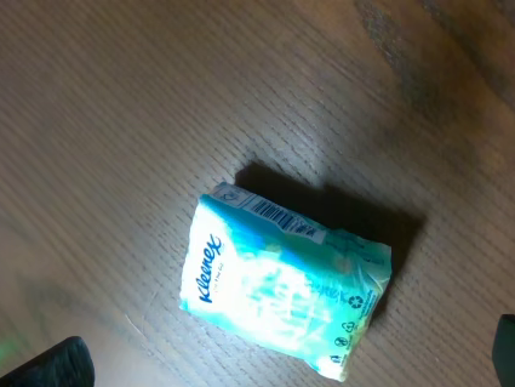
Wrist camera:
- the teal packet z-depth: 0.134 meters.
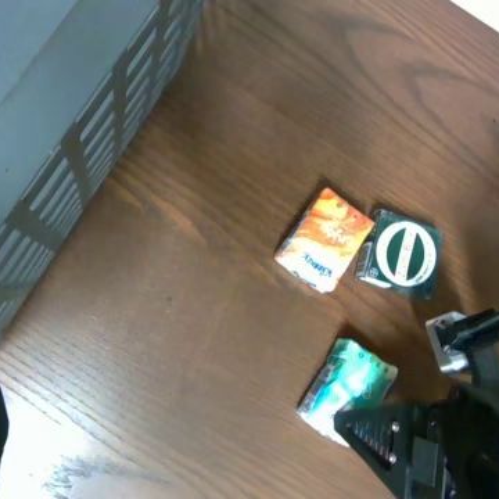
- the teal packet located at (352, 381) z-depth: 0.360 meters.
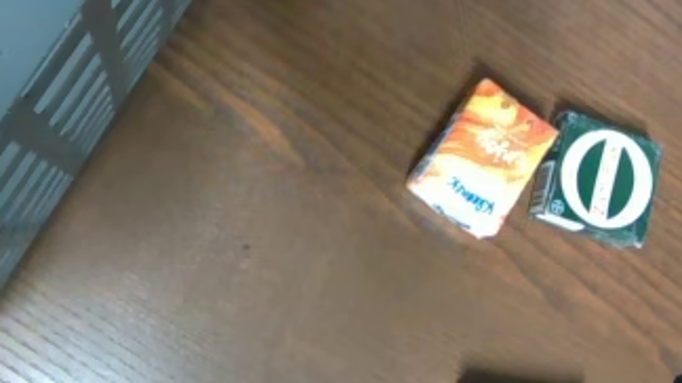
- the orange packet z-depth: 0.369 meters.
